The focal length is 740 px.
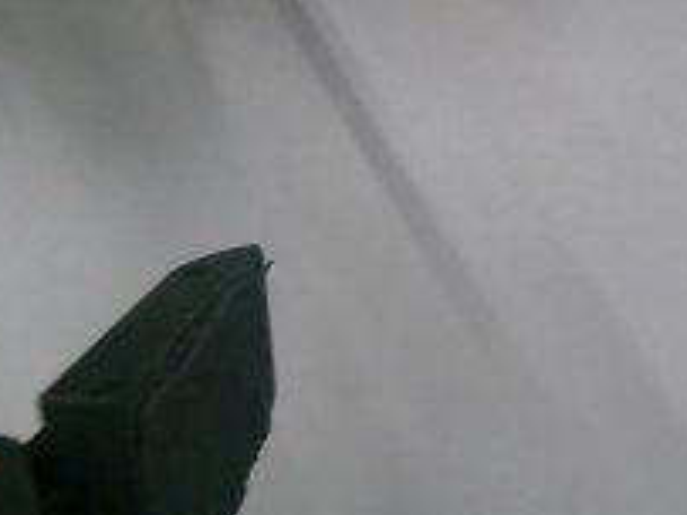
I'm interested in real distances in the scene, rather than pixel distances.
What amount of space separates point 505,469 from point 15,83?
169mm

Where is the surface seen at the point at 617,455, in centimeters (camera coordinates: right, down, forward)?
(7.5, 5.5, 19.3)

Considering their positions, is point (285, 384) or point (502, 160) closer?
point (285, 384)

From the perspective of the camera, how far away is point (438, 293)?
208mm

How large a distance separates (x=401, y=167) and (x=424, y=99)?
28mm

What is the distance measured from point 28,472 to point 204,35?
0.625ft

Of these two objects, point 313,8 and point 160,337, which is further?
point 313,8

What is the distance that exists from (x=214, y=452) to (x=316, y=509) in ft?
0.35

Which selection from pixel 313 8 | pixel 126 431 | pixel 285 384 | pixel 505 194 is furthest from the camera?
pixel 313 8

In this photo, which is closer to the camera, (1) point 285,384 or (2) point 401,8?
(1) point 285,384

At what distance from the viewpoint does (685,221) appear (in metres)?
0.23

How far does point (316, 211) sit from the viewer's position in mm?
214

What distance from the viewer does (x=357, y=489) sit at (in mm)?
182

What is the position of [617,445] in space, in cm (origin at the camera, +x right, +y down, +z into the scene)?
(7.5, 5.2, 19.4)

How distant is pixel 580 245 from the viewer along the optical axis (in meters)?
0.22

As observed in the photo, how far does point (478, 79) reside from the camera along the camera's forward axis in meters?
0.24

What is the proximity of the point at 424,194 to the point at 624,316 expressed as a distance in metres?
0.07

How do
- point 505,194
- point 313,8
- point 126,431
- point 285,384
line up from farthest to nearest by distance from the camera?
point 313,8 > point 505,194 > point 285,384 > point 126,431

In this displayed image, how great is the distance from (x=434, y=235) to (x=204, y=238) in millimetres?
64

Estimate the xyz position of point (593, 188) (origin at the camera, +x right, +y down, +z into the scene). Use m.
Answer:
(0.082, -0.023, 0.231)

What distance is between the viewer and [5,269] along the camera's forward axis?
7.73 inches

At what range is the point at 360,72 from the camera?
0.24 meters

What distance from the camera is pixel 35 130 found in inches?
8.42
